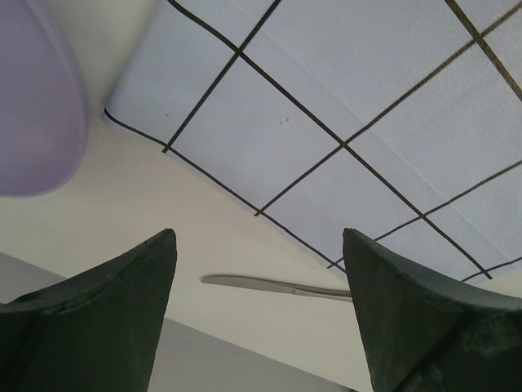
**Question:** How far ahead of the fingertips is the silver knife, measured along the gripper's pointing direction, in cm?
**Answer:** 5.4 cm

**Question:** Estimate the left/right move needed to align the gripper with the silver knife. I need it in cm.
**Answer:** left: 2.7 cm

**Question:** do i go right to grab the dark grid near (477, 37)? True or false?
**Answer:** true

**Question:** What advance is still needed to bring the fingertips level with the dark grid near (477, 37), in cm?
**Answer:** 7.2 cm

